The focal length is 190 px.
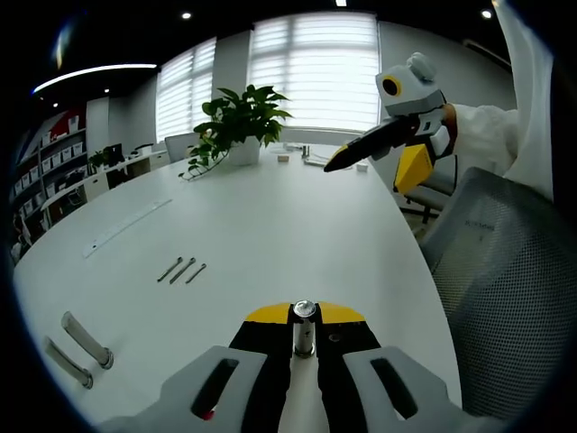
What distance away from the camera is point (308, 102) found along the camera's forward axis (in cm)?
205.3

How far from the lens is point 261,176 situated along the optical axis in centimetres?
61.0

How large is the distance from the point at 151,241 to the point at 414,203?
8.468ft

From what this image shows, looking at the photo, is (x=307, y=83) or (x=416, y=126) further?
(x=307, y=83)

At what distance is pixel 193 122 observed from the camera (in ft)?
8.41

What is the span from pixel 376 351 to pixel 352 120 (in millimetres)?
2418

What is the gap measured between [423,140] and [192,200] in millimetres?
472

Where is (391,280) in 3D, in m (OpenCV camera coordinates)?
(0.112, 0.074, 0.210)

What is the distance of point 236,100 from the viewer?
25.61 inches

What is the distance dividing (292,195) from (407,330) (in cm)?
37.4

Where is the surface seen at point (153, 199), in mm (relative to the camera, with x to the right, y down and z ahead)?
(-421, -59, 426)

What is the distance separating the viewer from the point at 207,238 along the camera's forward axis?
0.908ft

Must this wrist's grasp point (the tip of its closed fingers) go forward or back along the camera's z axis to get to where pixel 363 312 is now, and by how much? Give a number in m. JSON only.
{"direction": "forward", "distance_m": 0.054}

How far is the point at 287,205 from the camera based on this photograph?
40.1cm

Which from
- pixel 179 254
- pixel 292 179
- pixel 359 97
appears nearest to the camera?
pixel 179 254

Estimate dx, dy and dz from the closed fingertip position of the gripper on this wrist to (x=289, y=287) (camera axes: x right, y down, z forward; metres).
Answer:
(-0.016, 0.015, 0.086)

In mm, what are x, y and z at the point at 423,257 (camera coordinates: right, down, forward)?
(188, 57, 247)

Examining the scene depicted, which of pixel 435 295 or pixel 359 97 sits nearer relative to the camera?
pixel 435 295

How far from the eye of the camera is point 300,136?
223.0cm

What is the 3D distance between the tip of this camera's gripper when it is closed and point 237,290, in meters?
0.11

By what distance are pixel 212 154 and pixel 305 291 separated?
63.0 cm

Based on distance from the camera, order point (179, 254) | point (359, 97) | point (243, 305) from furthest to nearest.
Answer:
point (359, 97) → point (179, 254) → point (243, 305)

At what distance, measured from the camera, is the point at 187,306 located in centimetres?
16.1

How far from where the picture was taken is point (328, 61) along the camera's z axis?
1.74 meters

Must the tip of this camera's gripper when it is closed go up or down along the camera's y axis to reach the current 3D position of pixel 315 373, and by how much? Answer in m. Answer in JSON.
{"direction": "down", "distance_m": 0.062}

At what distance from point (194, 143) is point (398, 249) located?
175.3 centimetres

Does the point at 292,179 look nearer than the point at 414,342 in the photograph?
No
